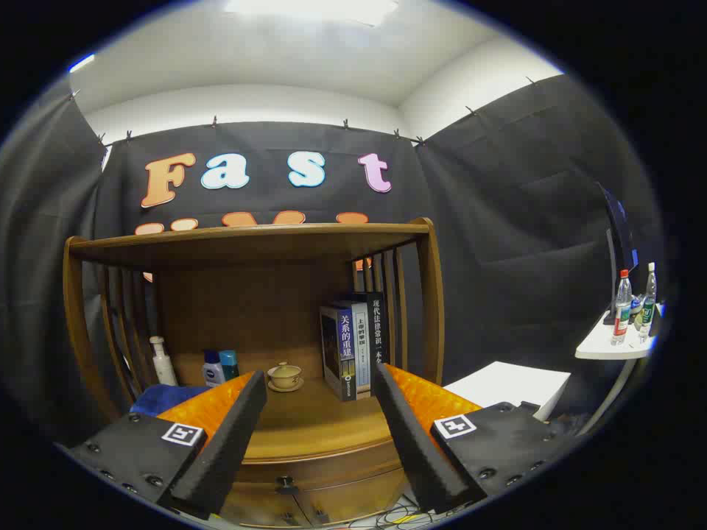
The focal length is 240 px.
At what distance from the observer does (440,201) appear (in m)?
1.480

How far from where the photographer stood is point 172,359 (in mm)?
479

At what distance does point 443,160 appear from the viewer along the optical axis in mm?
1441

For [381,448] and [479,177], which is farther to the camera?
[479,177]

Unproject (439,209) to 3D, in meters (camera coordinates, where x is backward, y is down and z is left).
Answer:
(-1.482, -0.416, -0.571)

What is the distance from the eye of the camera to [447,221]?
1423 millimetres

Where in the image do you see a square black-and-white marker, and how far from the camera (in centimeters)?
[183, 433], 4.7 centimeters

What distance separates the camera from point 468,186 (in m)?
1.279

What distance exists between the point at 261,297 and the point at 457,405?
1.971ft

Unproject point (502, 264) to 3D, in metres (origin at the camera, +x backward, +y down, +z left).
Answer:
(-1.079, -0.011, -0.778)

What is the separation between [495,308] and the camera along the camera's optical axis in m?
1.080

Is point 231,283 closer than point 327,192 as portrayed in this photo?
Yes

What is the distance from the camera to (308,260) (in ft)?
2.010

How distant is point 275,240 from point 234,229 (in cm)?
6.7

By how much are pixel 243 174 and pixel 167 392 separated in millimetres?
1143

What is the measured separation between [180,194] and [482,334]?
5.759 ft

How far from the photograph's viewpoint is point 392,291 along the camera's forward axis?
1.670ft
